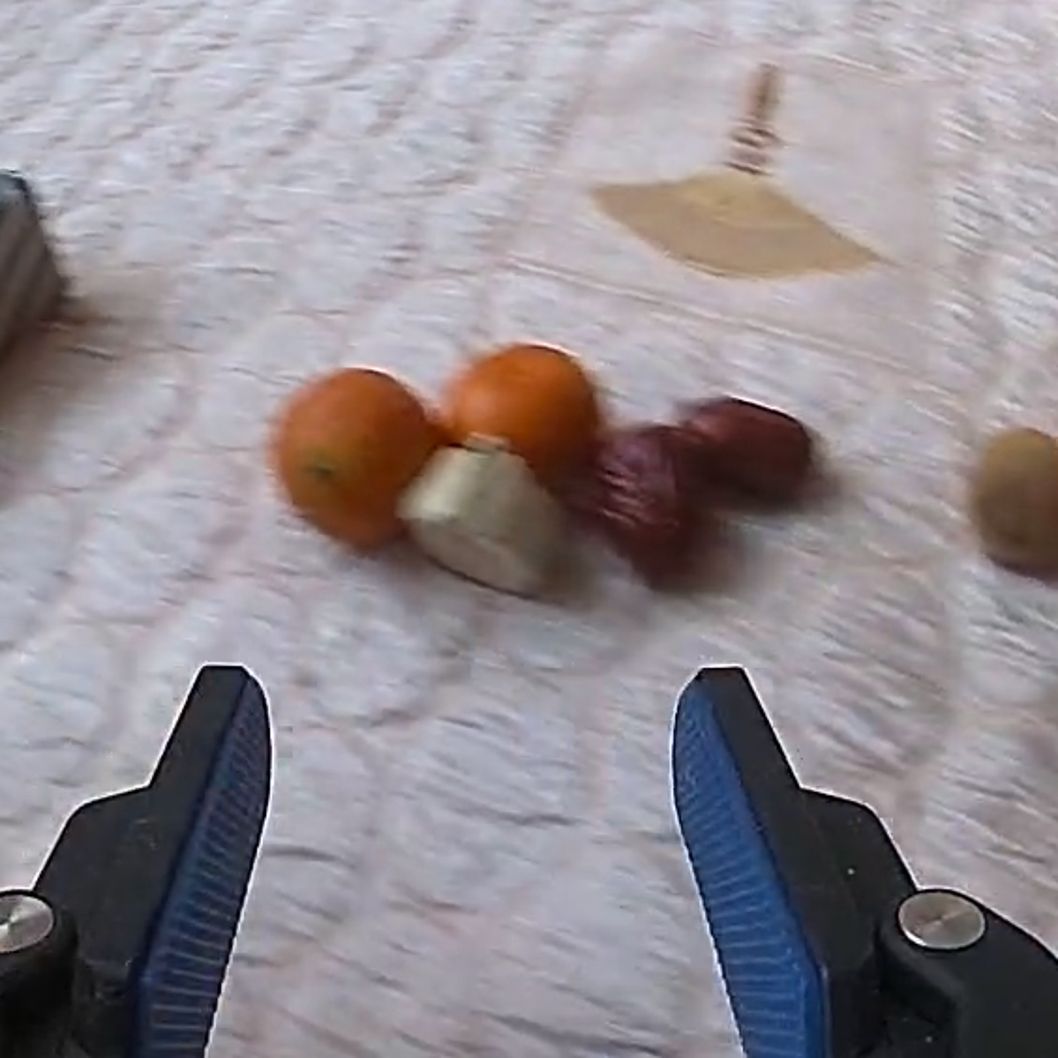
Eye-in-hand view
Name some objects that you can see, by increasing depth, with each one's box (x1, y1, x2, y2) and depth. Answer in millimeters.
1. white garlic clove: [400, 445, 567, 595], 198 mm
2. orange fruit: [270, 370, 443, 550], 209 mm
3. dried red date: [576, 426, 703, 585], 209 mm
4. orange fruit: [441, 345, 602, 493], 214 mm
5. dried red date: [677, 398, 816, 505], 216 mm

